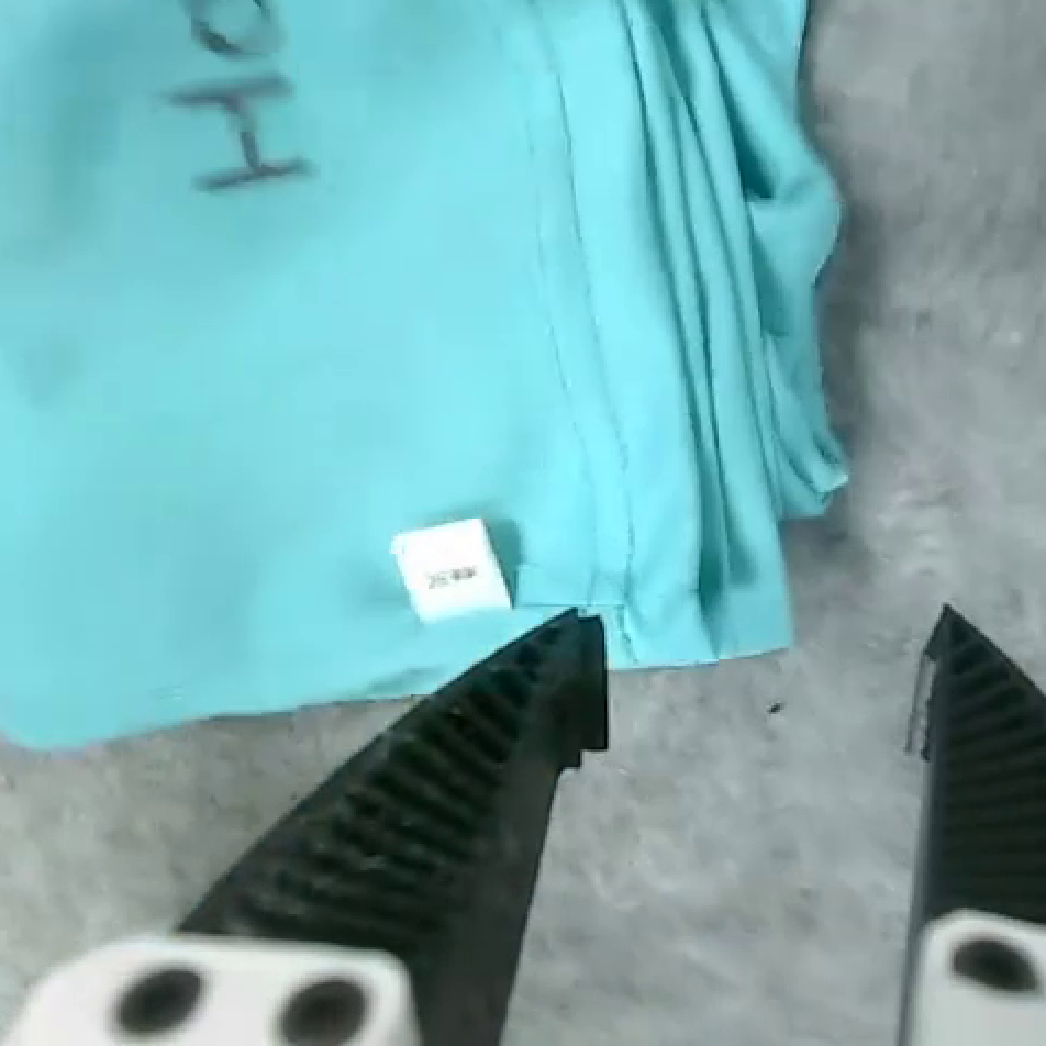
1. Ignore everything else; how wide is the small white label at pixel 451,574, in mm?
18 millimetres
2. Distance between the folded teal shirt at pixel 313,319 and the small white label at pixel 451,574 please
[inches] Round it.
2 inches
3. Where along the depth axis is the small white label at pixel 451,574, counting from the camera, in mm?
177 millimetres
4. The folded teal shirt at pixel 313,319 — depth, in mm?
169 millimetres
